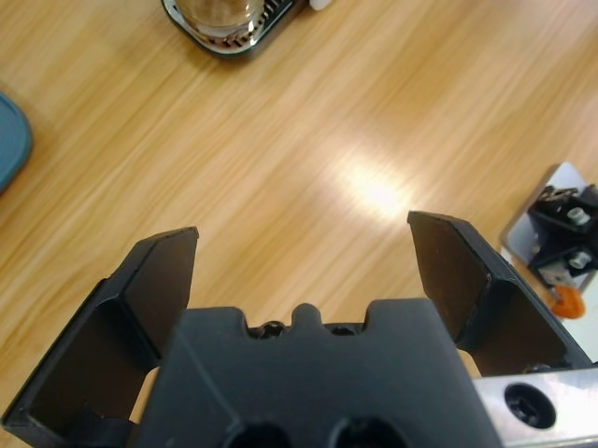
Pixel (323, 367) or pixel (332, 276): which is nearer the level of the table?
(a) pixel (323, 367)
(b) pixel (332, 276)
b
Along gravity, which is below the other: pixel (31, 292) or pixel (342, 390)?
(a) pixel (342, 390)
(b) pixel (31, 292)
b
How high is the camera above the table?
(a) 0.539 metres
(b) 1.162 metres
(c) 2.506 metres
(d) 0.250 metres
d
